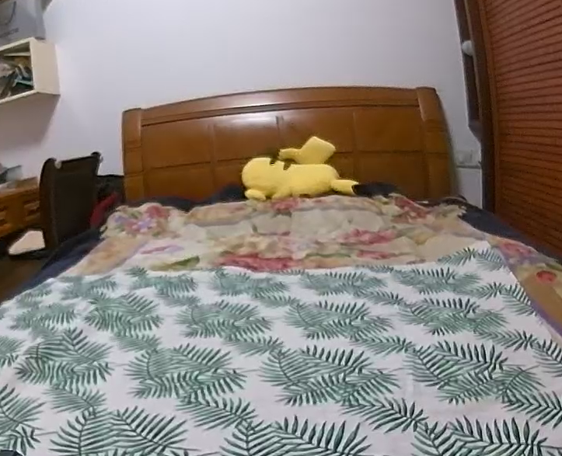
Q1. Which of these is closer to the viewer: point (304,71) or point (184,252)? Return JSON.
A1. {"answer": "point (184,252)"}

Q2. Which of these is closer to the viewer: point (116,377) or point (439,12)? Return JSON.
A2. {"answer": "point (116,377)"}

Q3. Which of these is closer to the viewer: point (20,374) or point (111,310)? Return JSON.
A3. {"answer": "point (20,374)"}

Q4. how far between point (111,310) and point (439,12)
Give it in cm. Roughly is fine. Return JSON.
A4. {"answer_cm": 201}

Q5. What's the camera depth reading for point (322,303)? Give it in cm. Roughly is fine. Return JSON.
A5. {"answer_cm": 88}

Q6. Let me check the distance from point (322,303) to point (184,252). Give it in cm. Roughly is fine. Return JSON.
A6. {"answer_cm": 62}

